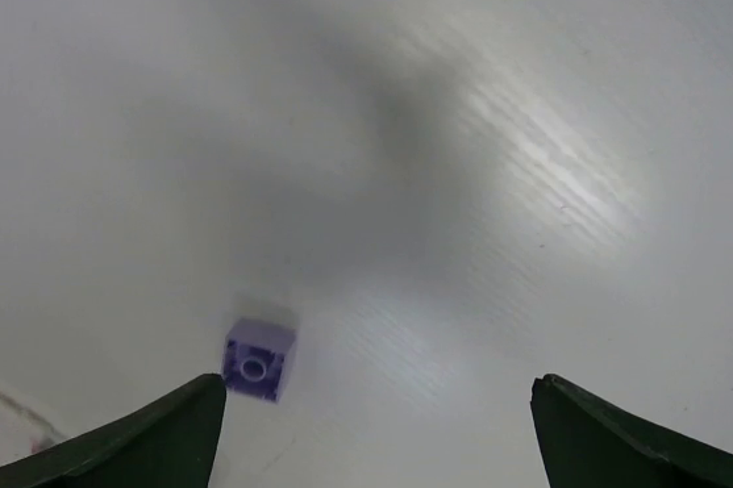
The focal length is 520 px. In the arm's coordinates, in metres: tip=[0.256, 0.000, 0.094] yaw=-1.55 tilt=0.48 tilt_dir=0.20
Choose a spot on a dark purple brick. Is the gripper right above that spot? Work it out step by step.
Dark purple brick: pixel (258, 359)
Where the gripper would land: (400, 271)
Error right in the picture: about -0.069 m
Error up in the picture: about -0.041 m
Picture right, in the arm's axes = (cos(yaw), sin(yaw)) = (cos(-1.55), sin(-1.55)) = (0.021, -1.000)
Picture up, in the arm's axes = (-sin(yaw), cos(yaw)) = (1.000, 0.021)
Move = error right * picture right + error up * picture up = -0.069 * (0.021, -1.000) + (-0.041) * (1.000, 0.021) = (-0.042, 0.068) m
New position = tip + move = (0.256, 0.000) + (-0.042, 0.068) = (0.214, 0.068) m
Length of the move = sqrt((-0.042)^2 + 0.068^2) = 0.080 m
Lined up (within 0.02 m)? 0.080 >= 0.02, so no
